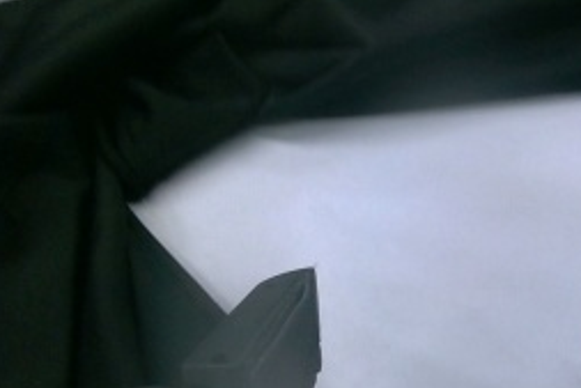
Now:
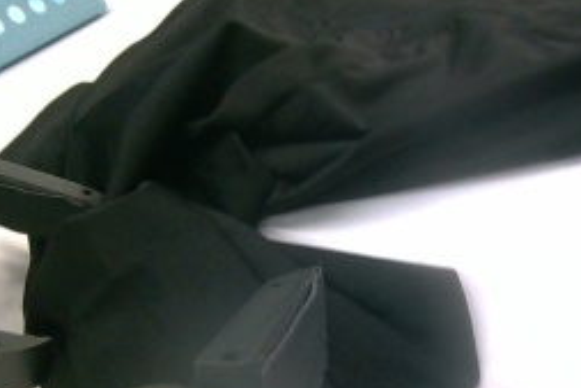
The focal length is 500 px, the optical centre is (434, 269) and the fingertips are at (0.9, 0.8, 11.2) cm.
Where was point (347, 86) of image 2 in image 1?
out of view
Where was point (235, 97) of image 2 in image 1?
out of view
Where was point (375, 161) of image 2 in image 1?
[380, 74]
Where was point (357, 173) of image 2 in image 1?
[360, 84]
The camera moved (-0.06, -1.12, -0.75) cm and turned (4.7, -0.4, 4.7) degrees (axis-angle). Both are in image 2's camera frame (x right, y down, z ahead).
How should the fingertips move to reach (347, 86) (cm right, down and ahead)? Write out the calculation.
In image 1: out of view, so can't triangulate
Estimated depth ≈ 21.0 cm
Right of the camera = (x − centre x) × depth / focal length = (347 − 434) × 21.0 / 500 = -3.7 cm
Down from the camera = (y − centre y) × depth / focal length = (86 − 269) × 21.0 / 500 = -7.7 cm
Offset = (right, down, depth) − fingertips = (-3.7, -7.7, 21.0) − (0.9, 0.8, 11.2) = (-4.6, -8.5, 9.8) cm
Between the fingers? no
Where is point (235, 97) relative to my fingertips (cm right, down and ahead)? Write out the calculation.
In image 1: out of view, so can't triangulate
Estimated depth ≈ 19.5 cm
Right of the camera = (x − centre x) × depth / focal length = (235 − 434) × 19.5 / 500 = -7.8 cm
Down from the camera = (y − centre y) × depth / focal length = (97 − 269) × 19.5 / 500 = -6.7 cm
Offset = (right, down, depth) − fingertips = (-7.8, -6.7, 19.5) − (0.9, 0.8, 11.2) = (-8.7, -7.5, 8.3) cm
Between the fingers? no
